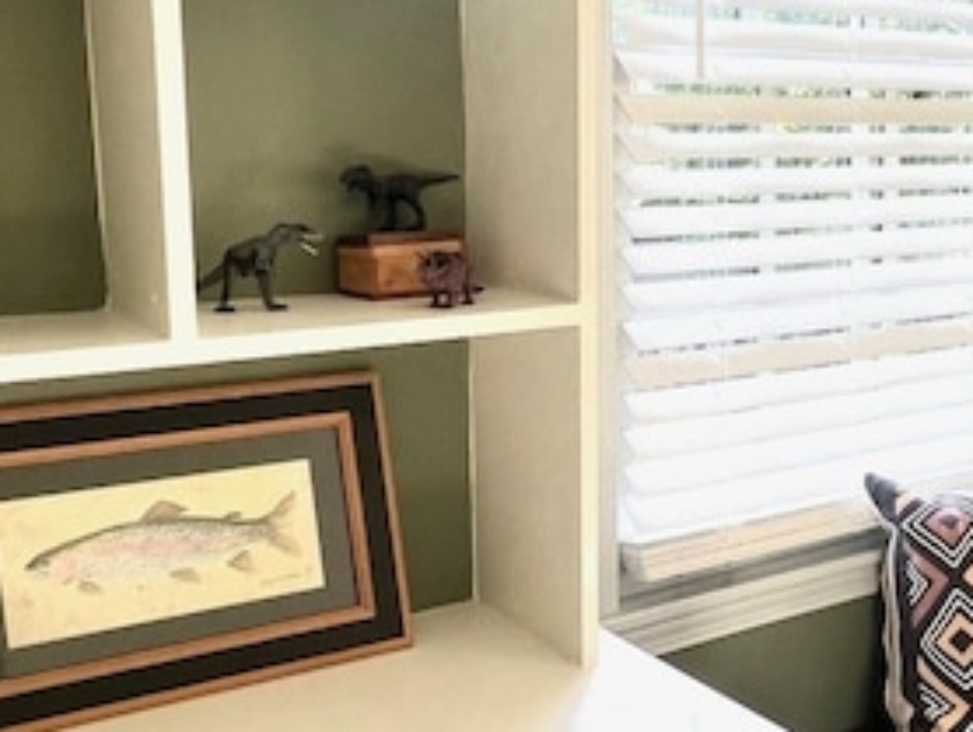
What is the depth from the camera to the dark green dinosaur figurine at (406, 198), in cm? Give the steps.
Edge pixels: (340, 173), (459, 183)
Real size across the view ≈ 12.8 cm
Size in the image = √((459 − 340)² + (183 − 173)²) = 119 px
Focal length ≈ 1220 px
Depth = focal length × real size ÷ size in the image = 1220 × 12.8 ÷ 119 = 131.2 cm
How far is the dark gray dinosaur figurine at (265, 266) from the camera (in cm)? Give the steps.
Edge pixels: (198, 293), (322, 239)
Real size across the view ≈ 13.3 cm
Size in the image = √((322 − 198)² + (293 − 239)²) = 135 px
Depth = focal length × real size ÷ size in the image = 1220 × 13.3 ÷ 135 = 120.2 cm
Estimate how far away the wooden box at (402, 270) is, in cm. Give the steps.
Edge pixels: (333, 270), (472, 271)
Real size across the view ≈ 14.3 cm
Size in the image = √((472 − 333)² + (271 − 270)²) = 139 px
Depth = focal length × real size ÷ size in the image = 1220 × 14.3 ÷ 139 = 125.5 cm
